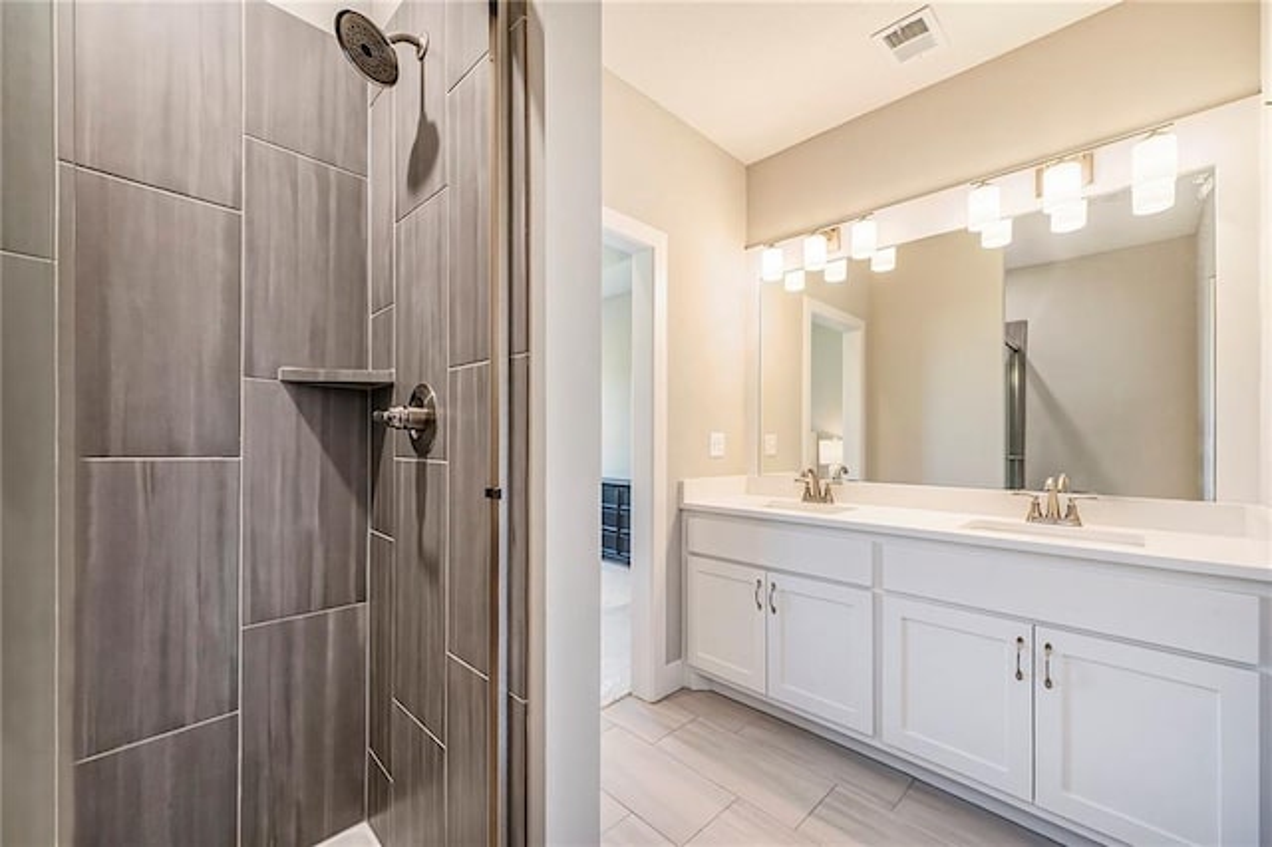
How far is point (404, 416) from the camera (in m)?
1.17
